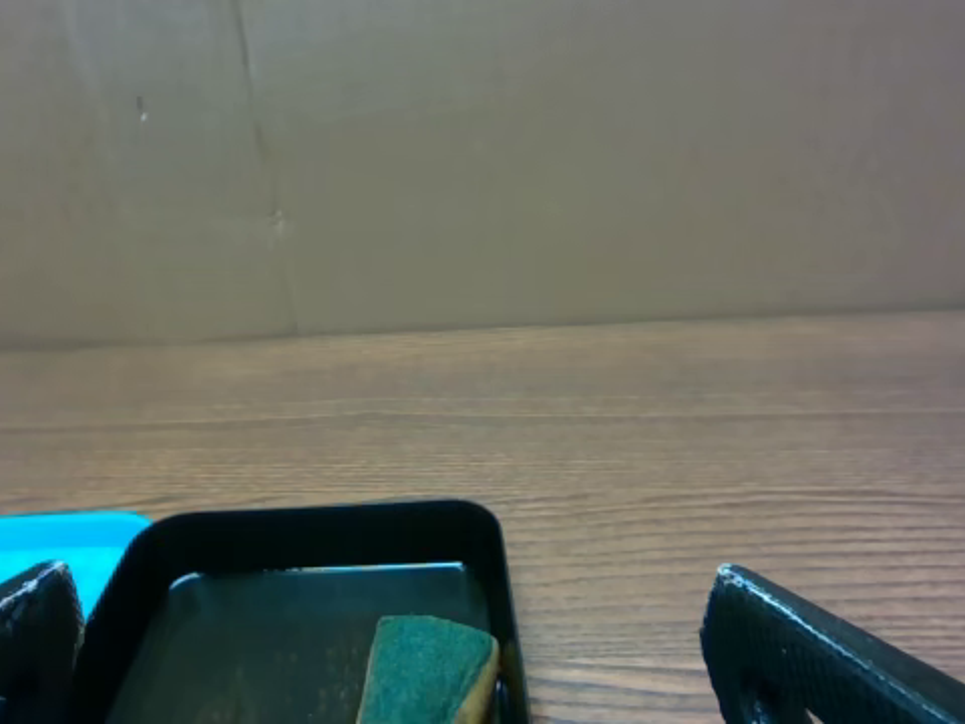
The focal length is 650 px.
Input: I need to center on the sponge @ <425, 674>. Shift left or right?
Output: Right.
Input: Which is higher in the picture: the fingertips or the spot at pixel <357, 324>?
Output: The spot at pixel <357, 324>.
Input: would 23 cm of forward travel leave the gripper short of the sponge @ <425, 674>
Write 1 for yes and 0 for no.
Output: 0
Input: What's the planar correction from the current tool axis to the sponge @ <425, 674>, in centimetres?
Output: Right 1.4 cm, down 14.9 cm.
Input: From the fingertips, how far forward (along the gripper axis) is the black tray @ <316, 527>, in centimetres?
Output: 20.3 cm.
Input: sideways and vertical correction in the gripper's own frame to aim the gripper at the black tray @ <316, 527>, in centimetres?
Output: Left 3.9 cm, down 15.1 cm.
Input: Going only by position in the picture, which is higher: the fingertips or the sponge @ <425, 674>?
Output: The fingertips.
